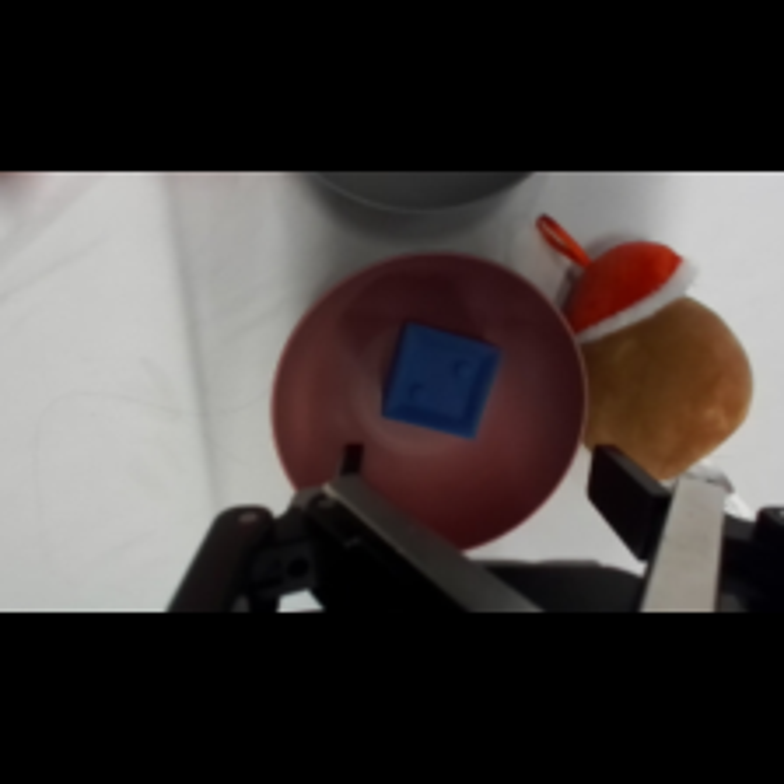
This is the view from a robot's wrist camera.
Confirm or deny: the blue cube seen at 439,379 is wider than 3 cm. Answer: yes
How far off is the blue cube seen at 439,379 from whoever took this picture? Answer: 25.1 cm or so.
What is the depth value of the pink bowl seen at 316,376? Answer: That's 25.3 cm.
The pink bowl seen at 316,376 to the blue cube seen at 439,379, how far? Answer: 7.3 cm
